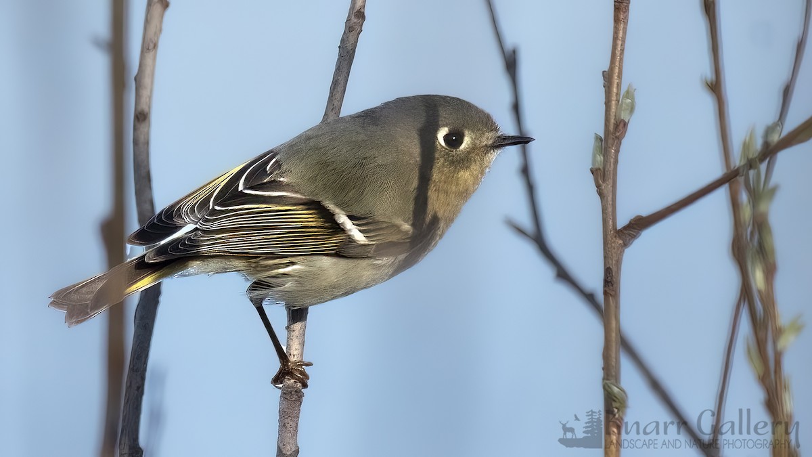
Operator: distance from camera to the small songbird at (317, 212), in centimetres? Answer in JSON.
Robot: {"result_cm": 22.3}
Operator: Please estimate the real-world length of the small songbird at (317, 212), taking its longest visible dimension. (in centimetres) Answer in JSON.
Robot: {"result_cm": 9.7}
